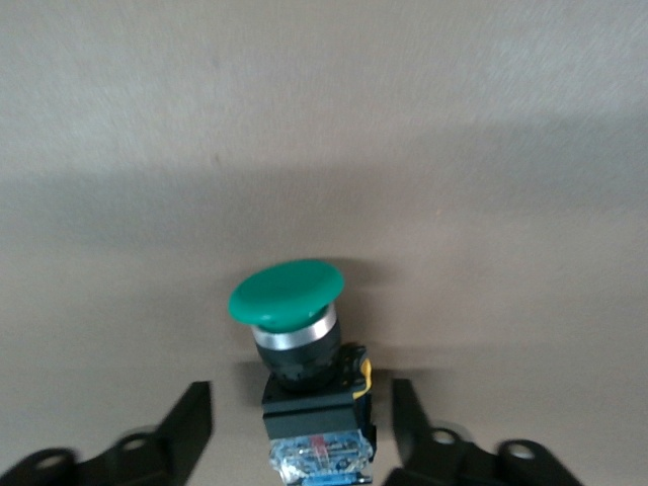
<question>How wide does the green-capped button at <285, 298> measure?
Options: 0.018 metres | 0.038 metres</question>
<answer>0.038 metres</answer>
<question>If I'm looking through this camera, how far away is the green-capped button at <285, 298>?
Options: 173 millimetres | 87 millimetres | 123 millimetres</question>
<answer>123 millimetres</answer>
